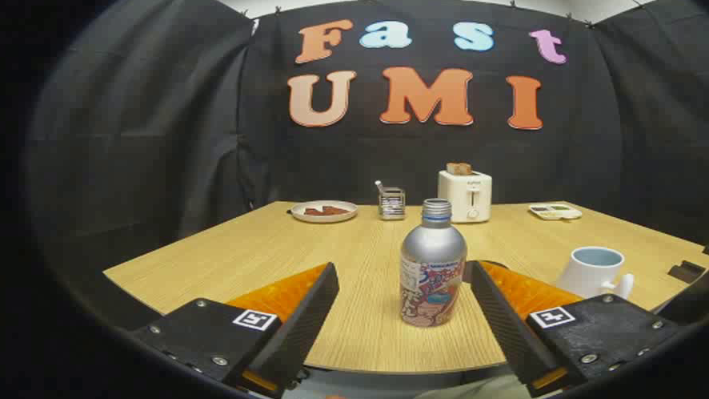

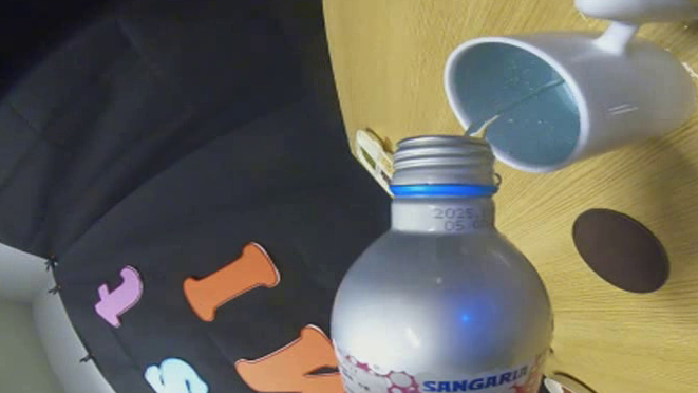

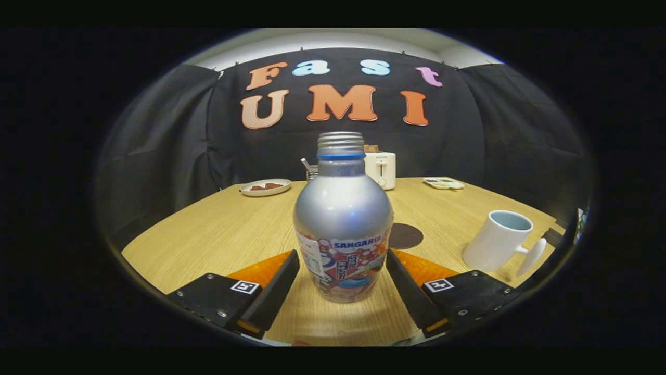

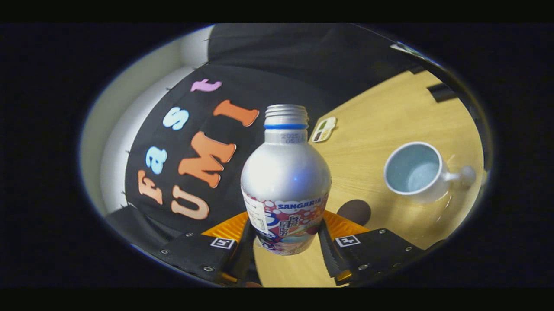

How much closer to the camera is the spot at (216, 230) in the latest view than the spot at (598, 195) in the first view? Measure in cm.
60.1 centimeters
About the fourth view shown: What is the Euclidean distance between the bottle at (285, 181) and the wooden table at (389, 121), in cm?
25.1 centimeters
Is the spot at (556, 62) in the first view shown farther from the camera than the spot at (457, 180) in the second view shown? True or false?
true
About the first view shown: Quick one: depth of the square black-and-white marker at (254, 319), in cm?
8.2 centimeters
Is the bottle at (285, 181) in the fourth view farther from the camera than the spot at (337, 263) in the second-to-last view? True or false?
false
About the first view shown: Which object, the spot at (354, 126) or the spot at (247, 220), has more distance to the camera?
the spot at (354, 126)
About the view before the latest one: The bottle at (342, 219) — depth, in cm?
8.9 centimeters
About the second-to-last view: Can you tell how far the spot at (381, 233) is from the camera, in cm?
9.7 centimeters
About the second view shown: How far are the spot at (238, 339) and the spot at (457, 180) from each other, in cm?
80.0 centimeters
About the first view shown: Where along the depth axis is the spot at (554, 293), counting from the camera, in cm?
8.5 centimeters
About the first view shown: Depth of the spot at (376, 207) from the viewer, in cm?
91.3 centimeters
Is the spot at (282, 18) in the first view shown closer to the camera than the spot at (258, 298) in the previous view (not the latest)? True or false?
false
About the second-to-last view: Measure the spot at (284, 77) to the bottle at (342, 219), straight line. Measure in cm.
91.3 centimeters
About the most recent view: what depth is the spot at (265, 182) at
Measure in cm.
7.7 centimeters
